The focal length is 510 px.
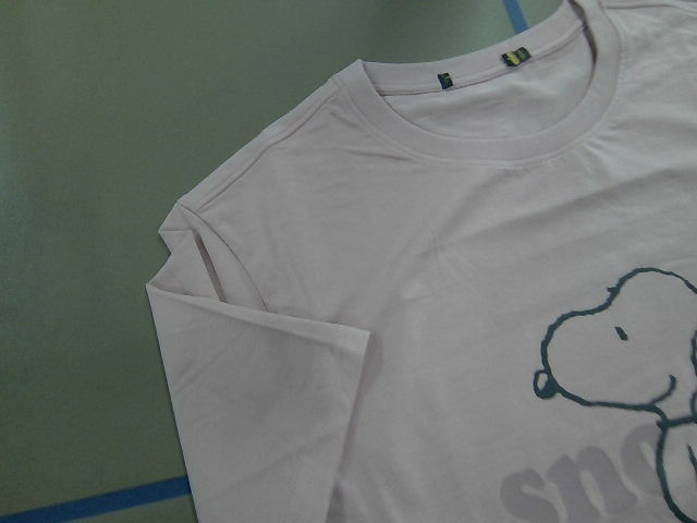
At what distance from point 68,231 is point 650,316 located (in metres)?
0.350

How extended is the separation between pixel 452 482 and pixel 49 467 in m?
0.215

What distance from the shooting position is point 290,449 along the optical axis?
270 millimetres

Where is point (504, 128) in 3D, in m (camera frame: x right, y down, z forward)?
(0.101, -0.088, 0.328)

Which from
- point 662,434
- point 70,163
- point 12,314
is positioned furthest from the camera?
point 70,163

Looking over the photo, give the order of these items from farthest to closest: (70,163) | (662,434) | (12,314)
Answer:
(70,163)
(12,314)
(662,434)

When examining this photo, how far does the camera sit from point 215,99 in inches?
13.40

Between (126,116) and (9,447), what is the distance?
8.35 inches

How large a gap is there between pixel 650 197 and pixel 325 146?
204 mm

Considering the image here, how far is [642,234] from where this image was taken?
302mm

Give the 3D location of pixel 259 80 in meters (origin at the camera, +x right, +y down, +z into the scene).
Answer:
(-0.061, -0.125, 0.344)

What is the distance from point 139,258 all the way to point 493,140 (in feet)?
0.765

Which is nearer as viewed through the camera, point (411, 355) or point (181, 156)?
point (411, 355)

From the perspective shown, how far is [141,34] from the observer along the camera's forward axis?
358mm

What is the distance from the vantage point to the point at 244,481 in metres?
0.265

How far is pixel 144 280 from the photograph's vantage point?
0.995 feet

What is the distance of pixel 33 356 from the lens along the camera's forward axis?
29.0 centimetres

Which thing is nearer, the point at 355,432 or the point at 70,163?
the point at 355,432

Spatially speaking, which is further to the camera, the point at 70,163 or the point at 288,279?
the point at 70,163

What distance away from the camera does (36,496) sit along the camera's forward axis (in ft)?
0.877

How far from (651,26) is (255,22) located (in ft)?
0.904

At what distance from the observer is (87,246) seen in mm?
311

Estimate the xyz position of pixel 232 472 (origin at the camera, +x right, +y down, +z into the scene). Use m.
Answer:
(-0.061, 0.109, 0.267)
